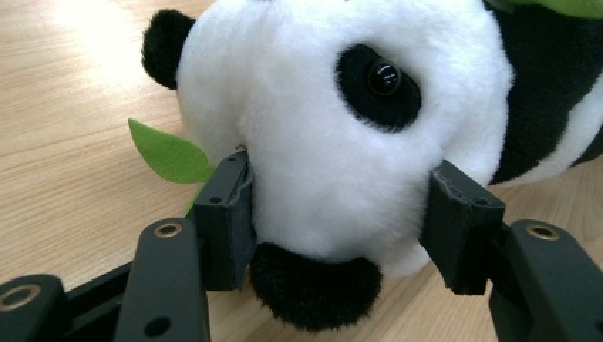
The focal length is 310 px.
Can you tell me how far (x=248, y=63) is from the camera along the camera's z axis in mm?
97

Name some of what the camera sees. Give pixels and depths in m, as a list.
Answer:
- green leaf (169, 153): 0.140 m

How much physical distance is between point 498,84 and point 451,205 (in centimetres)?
4.8

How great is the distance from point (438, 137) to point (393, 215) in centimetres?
2.7

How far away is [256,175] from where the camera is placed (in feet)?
0.288

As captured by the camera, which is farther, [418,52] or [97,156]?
[97,156]

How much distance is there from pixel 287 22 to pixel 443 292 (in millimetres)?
141

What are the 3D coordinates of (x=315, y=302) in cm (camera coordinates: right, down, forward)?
(0.4, 3.9, 9.0)

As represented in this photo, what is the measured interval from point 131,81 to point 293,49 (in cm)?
13.7

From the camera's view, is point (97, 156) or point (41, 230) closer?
point (41, 230)

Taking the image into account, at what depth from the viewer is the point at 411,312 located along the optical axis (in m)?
0.141

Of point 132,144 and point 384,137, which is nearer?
point 384,137

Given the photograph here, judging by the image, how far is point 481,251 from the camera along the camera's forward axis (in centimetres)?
7.0

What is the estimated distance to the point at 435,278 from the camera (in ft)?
0.505

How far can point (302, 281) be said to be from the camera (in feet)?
0.298

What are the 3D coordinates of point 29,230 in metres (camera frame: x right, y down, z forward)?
(-0.108, 0.024, 0.121)

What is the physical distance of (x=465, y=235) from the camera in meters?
0.069

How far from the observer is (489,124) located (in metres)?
0.097
